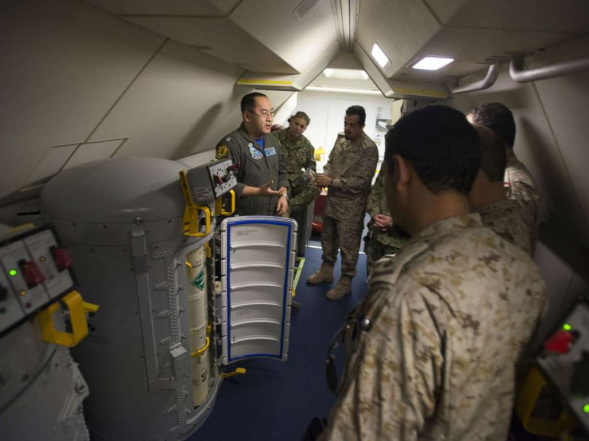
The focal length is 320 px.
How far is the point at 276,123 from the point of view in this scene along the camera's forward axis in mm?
6678

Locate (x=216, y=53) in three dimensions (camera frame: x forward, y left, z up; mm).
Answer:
(2279, 551, 1190)

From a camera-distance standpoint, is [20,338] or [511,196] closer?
[20,338]

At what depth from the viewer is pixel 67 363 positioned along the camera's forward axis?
3.80 feet

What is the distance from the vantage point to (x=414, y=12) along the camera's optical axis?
1607 mm

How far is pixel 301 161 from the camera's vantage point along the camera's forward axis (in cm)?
384

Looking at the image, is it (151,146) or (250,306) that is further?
(151,146)

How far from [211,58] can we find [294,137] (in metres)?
1.48

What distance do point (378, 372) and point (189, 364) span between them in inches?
54.9

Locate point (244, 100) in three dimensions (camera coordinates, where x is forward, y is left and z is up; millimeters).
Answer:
(2718, 423, 1018)

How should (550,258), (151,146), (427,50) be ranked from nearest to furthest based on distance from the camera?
(427,50) < (550,258) < (151,146)

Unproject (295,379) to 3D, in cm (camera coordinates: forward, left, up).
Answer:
(259, -1, -129)

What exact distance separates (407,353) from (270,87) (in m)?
3.35

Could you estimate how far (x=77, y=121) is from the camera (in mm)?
1879

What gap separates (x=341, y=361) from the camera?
9.18 feet

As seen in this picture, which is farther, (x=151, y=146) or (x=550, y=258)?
(x=151, y=146)

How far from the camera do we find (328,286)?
398 centimetres

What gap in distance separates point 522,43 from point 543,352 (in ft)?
4.72

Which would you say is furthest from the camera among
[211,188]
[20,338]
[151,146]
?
[151,146]

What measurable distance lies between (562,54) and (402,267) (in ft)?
4.75

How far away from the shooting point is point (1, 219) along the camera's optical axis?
2105 millimetres

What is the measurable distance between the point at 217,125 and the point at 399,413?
4028mm

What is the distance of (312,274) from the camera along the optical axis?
427cm
